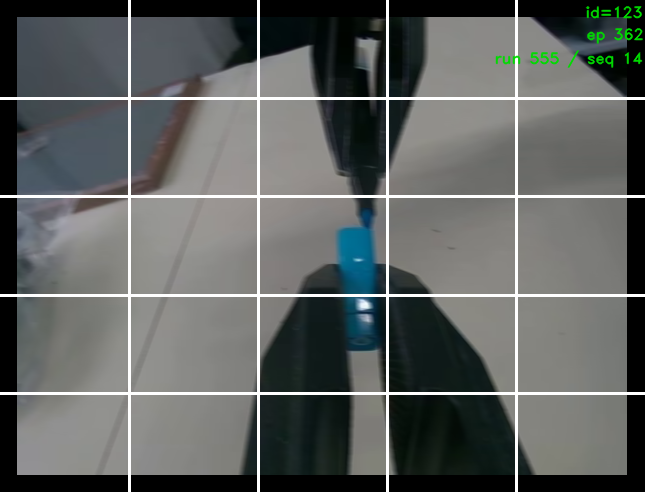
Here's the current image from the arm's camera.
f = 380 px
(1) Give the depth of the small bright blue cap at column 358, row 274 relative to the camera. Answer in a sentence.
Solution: Along the camera's viewing axis, the small bright blue cap at column 358, row 274 is 3.8 inches out.
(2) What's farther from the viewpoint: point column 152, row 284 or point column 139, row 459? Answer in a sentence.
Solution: Of the two, point column 152, row 284 and point column 139, row 459, the farther is point column 152, row 284.
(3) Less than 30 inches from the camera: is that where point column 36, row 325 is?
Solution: Yep
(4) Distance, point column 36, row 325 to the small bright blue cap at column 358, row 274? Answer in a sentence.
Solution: The segment joining point column 36, row 325 and the small bright blue cap at column 358, row 274 has a length of 12.0 inches.
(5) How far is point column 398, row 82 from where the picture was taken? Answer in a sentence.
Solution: The distance between the lens and point column 398, row 82 is 4.9 inches.
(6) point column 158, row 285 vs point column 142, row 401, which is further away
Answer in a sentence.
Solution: Depth comparison of point column 158, row 285 and point column 142, row 401: the farther is point column 158, row 285.
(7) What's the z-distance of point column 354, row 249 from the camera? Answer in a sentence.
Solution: By my estimate, point column 354, row 249 is 3.9 inches from the camera.
